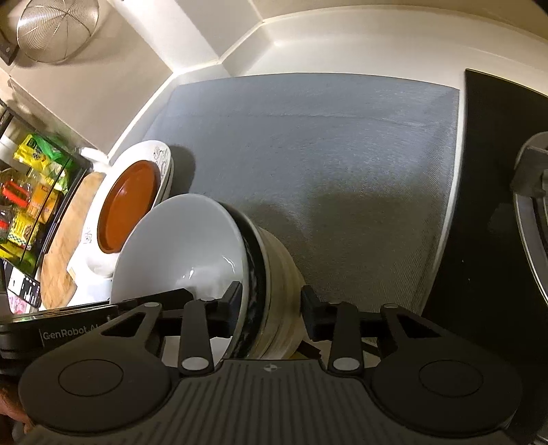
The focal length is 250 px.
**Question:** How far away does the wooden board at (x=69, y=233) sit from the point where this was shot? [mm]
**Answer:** 464 millimetres from the camera.

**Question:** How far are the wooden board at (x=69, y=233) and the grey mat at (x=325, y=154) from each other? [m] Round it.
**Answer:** 0.58 metres

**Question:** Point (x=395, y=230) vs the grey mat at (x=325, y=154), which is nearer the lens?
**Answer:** That would be point (x=395, y=230).

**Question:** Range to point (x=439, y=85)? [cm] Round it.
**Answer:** It's 21 centimetres away.

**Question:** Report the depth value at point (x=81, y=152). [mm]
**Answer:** It's roughly 571 millimetres from the lens.

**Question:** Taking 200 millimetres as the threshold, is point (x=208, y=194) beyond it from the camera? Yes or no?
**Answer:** yes

